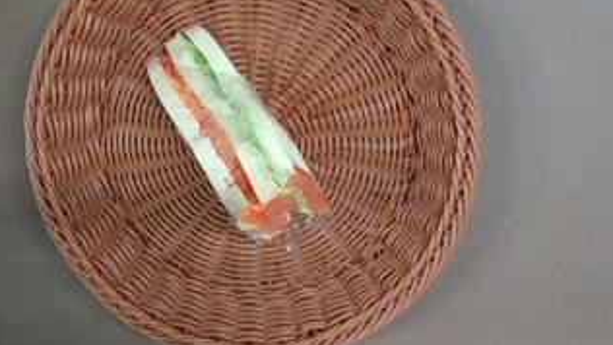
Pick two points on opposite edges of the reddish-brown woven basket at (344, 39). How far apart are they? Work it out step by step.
Physical size ~ 28.8 cm
Edge pixels: (28, 132), (478, 132)
Size in pixels = 478 - 28 = 450 px
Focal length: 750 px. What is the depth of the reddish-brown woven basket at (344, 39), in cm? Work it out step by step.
Distance from the camera = focal length * physical size / size in pixels = 750 * 28.8 / 450 = 48.0 cm
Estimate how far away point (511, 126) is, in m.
0.522
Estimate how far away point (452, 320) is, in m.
0.564
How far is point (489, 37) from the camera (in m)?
0.506
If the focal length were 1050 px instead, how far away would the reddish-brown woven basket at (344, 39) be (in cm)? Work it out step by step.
Distance from the camera = focal length * physical size / size in pixels = 1050 * 28.8 / 450 = 67.2 cm
